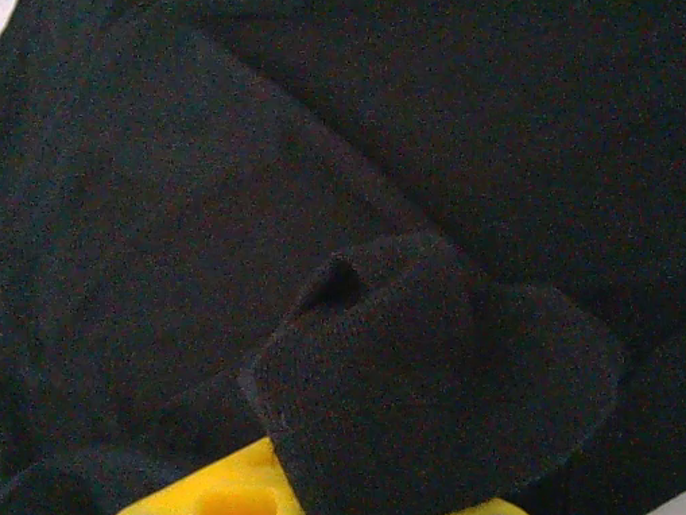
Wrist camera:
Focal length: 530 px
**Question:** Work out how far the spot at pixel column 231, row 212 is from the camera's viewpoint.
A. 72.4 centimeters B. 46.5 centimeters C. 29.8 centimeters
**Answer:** C

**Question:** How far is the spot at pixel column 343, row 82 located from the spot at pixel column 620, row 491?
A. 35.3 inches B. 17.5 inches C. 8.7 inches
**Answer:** C

